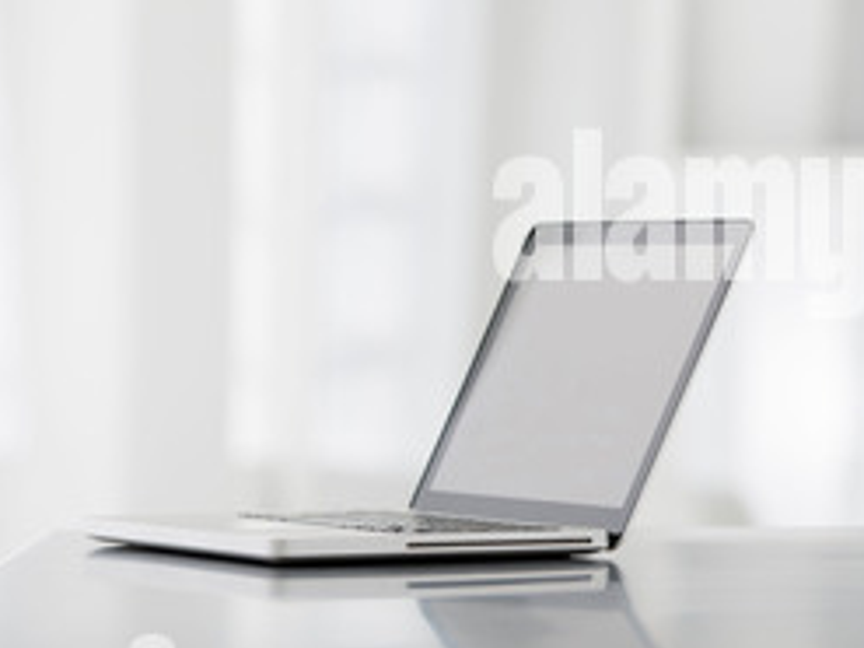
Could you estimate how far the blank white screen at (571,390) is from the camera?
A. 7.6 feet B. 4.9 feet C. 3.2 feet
A. 7.6 feet
